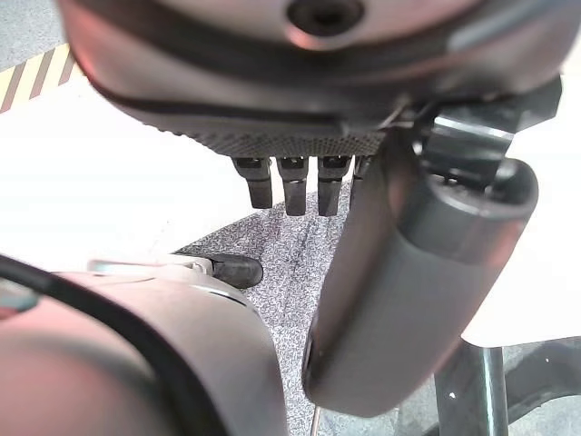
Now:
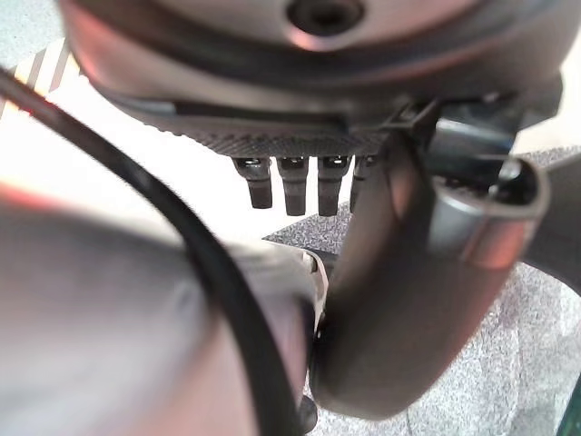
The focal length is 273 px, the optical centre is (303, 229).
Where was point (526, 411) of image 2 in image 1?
hidden
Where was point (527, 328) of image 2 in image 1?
hidden
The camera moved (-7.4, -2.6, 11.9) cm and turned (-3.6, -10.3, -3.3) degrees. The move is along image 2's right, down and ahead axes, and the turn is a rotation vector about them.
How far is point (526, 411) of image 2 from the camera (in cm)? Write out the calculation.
In image 1: hidden, so can't triangulate
Depth by eye ≈ 52.7 cm
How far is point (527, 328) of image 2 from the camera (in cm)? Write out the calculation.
In image 1: hidden, so can't triangulate
Depth by eye ≈ 52.9 cm
